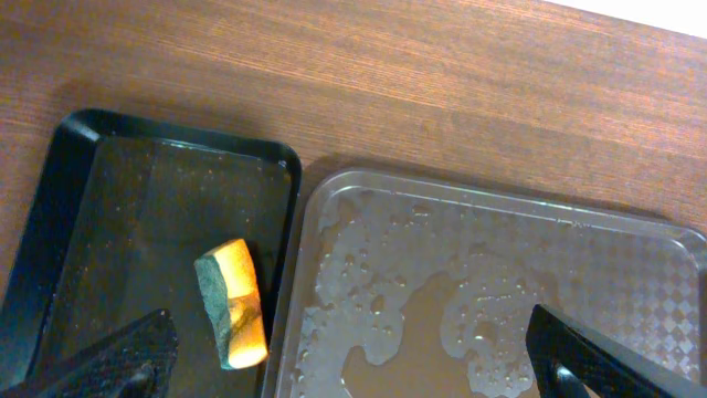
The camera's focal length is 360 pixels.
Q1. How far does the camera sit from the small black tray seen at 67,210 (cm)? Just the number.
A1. 28.5

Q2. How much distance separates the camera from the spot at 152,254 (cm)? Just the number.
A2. 29.8

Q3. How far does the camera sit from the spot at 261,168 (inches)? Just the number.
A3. 12.6

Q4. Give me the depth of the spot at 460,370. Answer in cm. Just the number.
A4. 31.6

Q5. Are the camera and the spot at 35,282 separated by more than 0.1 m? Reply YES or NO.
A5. YES

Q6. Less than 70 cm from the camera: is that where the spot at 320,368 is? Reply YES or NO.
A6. YES

